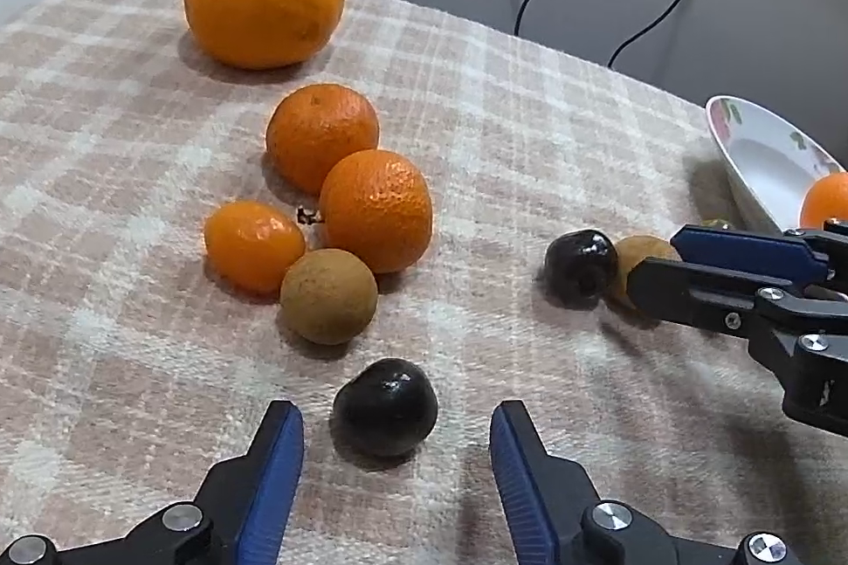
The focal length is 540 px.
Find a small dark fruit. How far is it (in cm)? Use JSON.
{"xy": [383, 406], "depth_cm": 11.6}
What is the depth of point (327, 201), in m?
0.15
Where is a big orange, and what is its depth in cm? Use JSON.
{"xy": [264, 3], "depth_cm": 19.5}
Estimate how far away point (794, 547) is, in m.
0.13
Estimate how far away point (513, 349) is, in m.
0.16
